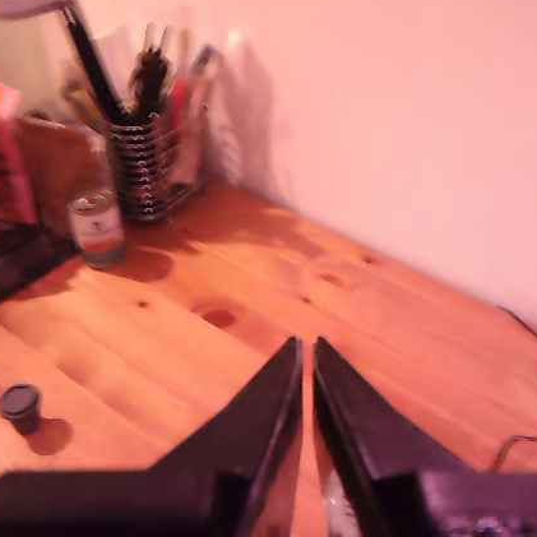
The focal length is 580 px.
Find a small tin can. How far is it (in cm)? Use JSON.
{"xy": [96, 225], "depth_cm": 66.7}
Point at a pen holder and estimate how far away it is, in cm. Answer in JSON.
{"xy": [142, 161], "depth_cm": 72.3}
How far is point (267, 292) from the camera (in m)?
0.695
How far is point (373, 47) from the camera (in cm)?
61.7
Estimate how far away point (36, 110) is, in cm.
71.3
